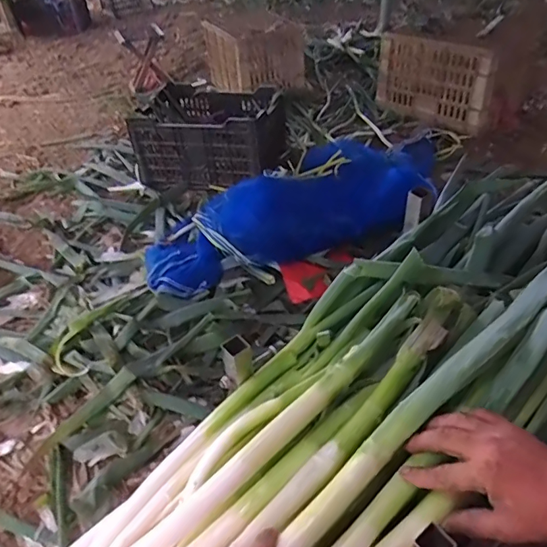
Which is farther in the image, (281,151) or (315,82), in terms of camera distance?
(315,82)

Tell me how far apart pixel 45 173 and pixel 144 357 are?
112.0 cm

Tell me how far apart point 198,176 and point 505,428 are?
138.8cm

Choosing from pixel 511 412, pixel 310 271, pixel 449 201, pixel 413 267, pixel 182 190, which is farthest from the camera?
pixel 182 190

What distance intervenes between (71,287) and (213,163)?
612mm

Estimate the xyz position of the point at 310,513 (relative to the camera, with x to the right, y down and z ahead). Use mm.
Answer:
(34, 218, 445)

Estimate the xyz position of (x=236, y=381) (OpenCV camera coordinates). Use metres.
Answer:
(-0.043, 0.128, 0.581)

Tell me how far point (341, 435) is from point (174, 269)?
796mm

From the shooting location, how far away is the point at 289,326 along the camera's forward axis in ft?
3.778

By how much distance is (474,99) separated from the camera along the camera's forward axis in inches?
75.19

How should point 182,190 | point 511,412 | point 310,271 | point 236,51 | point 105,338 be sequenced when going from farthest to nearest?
point 236,51
point 182,190
point 310,271
point 105,338
point 511,412

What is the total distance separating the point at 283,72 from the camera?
2290 millimetres

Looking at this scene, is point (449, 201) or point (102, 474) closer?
point (449, 201)

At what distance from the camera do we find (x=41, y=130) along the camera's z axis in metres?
2.274

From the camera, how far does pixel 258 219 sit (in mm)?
1457

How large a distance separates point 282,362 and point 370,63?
7.323ft

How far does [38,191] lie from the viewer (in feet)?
5.666

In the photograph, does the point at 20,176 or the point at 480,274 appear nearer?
the point at 480,274

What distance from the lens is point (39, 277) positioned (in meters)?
1.341

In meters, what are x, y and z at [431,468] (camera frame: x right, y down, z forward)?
(0.139, 0.172, 0.431)

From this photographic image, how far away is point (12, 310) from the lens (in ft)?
4.109

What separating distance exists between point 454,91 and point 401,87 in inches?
9.18

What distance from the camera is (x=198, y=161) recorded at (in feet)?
5.324
